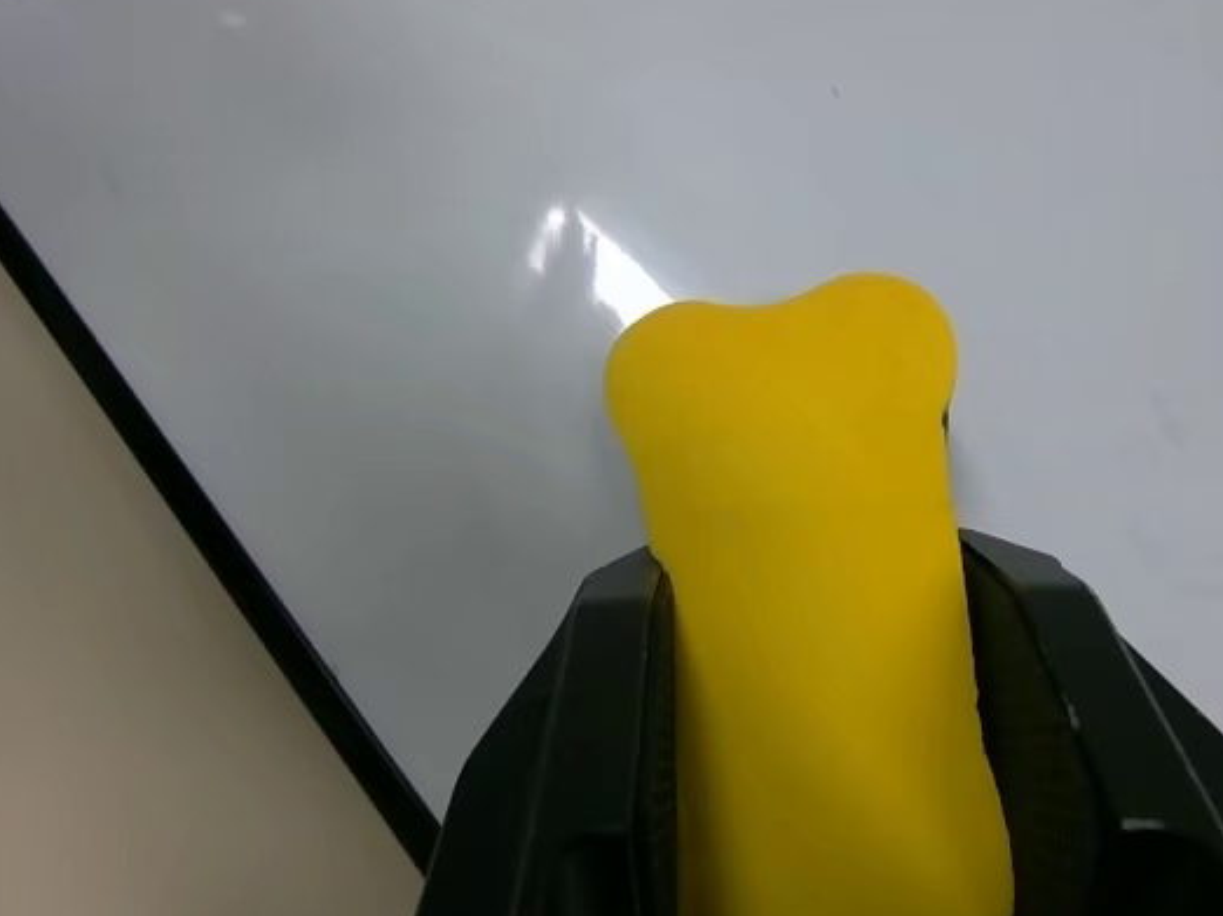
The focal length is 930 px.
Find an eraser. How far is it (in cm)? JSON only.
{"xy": [811, 626], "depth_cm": 8.3}
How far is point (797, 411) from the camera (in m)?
0.090
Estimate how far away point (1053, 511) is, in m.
0.111
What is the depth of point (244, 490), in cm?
11.2
